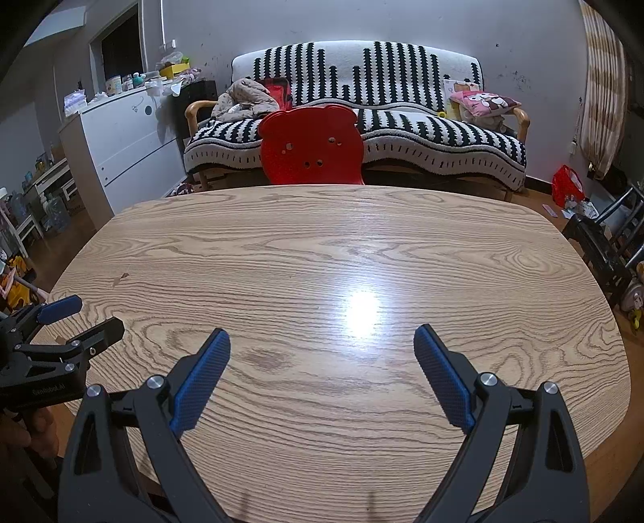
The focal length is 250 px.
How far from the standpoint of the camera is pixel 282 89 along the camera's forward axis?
116.0cm

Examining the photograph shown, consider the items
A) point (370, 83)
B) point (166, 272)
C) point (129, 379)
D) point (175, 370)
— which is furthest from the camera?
point (370, 83)

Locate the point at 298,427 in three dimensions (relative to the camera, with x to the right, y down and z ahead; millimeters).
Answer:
(-21, 141, 180)

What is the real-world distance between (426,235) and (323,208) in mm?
183

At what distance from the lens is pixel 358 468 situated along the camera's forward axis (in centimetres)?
14.9

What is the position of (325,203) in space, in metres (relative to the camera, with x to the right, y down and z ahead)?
(0.005, -0.110, 0.440)

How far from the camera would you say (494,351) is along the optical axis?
210 mm

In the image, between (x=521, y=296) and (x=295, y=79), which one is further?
(x=295, y=79)

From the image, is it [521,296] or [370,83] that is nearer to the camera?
[521,296]

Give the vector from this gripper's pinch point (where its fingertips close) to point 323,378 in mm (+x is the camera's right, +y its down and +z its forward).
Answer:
(-1, 70, 84)

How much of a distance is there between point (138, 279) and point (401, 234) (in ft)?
1.415

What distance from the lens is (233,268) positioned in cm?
32.8

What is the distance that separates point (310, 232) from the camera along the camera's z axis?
0.377 metres

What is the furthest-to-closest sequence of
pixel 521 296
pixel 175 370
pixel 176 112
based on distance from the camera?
pixel 176 112, pixel 521 296, pixel 175 370

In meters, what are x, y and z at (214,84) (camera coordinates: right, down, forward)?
(-0.798, -1.319, 1.323)

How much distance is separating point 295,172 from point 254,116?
567mm

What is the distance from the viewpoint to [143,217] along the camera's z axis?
480 mm

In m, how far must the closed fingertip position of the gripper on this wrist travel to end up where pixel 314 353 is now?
0.116

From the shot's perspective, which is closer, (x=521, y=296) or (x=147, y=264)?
(x=521, y=296)

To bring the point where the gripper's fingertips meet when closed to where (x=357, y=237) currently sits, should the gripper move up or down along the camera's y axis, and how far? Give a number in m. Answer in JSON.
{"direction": "up", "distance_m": 0.076}

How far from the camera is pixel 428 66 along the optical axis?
1000 mm

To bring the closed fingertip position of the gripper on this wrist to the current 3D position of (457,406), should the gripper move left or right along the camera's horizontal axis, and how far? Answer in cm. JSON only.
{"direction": "right", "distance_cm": 4.5}

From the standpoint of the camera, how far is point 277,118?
2.126ft

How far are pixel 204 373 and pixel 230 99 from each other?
5.098 feet

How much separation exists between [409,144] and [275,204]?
27.04 inches

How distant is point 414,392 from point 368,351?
0.062 m

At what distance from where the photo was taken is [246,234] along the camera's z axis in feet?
1.263
